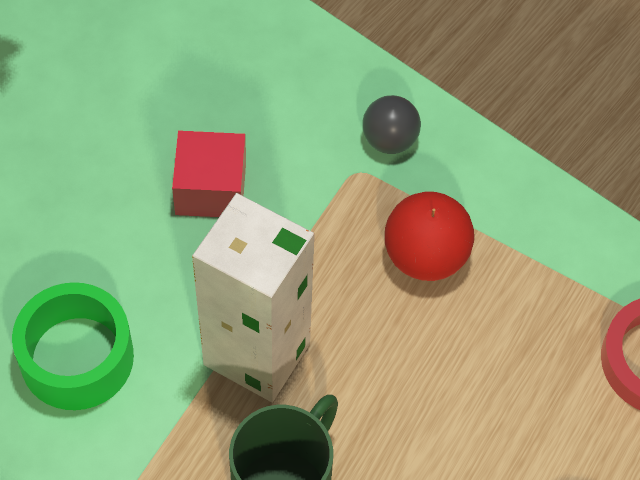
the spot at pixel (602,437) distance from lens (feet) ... 4.3
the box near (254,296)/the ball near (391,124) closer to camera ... box
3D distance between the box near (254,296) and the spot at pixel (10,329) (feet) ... 1.0
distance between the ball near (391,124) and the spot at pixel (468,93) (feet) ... 3.3
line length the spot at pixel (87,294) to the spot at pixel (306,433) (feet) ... 0.7
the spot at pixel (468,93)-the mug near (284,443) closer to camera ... mug near (284,443)
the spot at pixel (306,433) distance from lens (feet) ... 4.1
